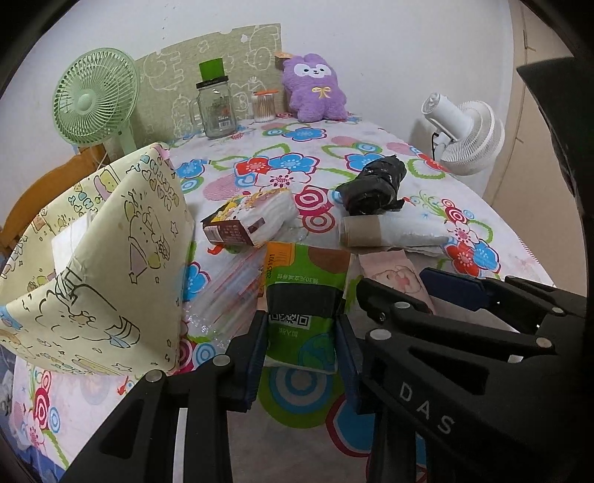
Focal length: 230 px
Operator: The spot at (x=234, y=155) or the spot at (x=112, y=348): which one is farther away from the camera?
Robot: spot at (x=234, y=155)
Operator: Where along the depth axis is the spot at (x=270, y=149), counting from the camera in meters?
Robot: 0.339
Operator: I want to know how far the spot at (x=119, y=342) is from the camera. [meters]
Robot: 0.079
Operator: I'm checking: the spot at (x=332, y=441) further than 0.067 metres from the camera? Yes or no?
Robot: Yes.
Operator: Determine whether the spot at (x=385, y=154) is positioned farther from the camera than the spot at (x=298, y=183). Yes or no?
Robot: Yes.
